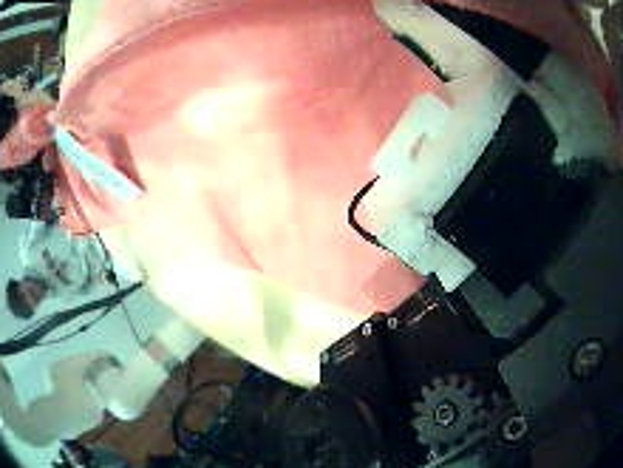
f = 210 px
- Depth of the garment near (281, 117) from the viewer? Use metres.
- 0.121 metres
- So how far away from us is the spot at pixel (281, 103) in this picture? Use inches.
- 4.6 inches
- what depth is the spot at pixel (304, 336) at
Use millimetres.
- 248 millimetres
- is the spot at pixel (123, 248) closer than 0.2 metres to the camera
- no
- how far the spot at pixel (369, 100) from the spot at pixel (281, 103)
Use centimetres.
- 5.4 centimetres
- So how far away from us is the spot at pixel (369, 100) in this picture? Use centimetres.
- 9.9 centimetres
